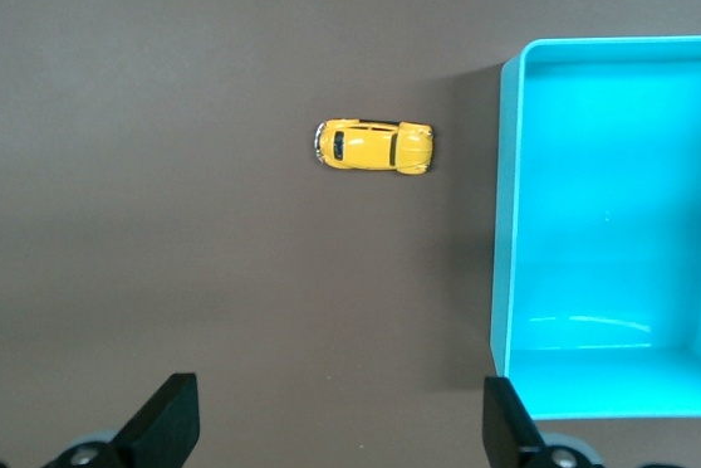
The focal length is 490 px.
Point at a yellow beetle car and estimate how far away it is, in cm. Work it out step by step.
Location: (376, 146)
Edges: (314, 143), (432, 150)
Span in pixels = sqrt((432 - 314)**2 + (150 - 143)**2) = 118 px
True span ~ 11.2 cm
Depth = focal length * true span / span in pixels = 490 * 11.2 / 118 = 46.5 cm
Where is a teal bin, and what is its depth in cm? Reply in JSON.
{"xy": [505, 222], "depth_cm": 42.7}
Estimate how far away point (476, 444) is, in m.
0.551
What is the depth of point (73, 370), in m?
0.533
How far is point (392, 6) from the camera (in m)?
0.443
